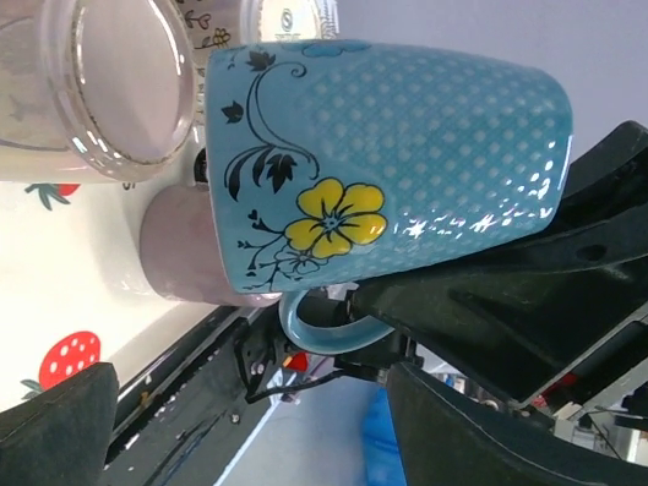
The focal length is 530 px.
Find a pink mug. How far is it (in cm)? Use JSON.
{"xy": [181, 263], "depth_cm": 36.9}
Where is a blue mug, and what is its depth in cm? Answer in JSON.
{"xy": [387, 147], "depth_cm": 14.4}
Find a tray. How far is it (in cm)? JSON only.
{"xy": [12, 254], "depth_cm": 29.2}
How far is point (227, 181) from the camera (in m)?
0.145
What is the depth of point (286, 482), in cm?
64.2
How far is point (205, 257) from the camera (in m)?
0.358
